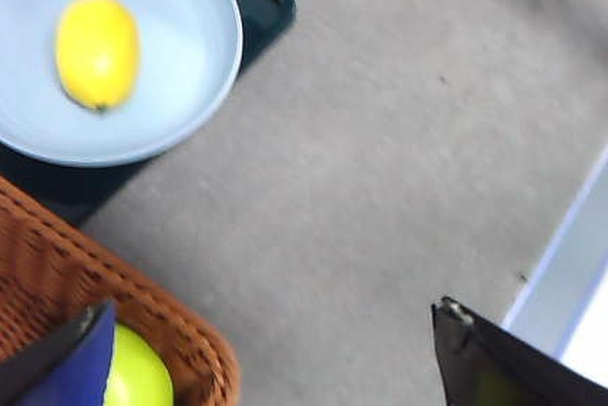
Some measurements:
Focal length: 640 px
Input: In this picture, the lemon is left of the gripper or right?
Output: left
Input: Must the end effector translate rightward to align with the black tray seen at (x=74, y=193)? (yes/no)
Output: no
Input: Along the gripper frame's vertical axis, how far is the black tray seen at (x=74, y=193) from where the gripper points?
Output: down: 3.3 inches
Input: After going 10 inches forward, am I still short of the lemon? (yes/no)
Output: yes
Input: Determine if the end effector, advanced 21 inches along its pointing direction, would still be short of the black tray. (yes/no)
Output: no
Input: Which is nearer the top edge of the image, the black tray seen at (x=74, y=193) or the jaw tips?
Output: the black tray seen at (x=74, y=193)
